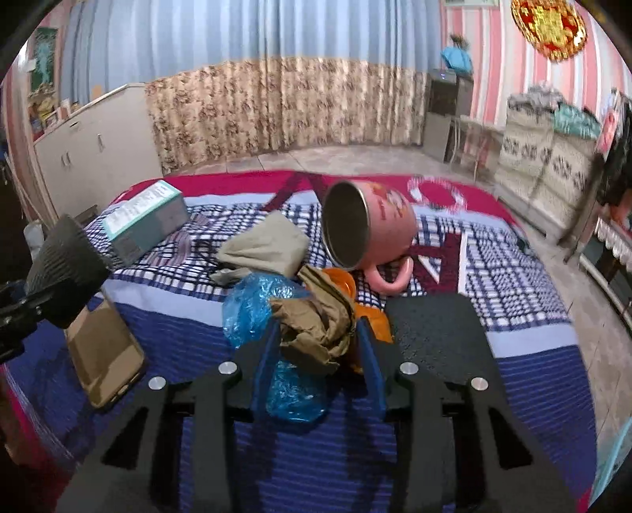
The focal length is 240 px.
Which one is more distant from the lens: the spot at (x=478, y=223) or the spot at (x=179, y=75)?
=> the spot at (x=179, y=75)
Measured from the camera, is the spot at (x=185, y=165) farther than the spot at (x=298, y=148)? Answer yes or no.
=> no
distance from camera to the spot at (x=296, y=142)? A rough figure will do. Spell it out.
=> two hundred eighteen centimetres
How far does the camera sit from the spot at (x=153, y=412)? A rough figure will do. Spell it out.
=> five centimetres
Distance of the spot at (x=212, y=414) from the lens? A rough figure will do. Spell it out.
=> five centimetres
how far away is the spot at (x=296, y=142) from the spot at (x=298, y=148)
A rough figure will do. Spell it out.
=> six centimetres
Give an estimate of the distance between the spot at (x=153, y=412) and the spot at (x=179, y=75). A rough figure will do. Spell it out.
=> two hundred thirty-three centimetres
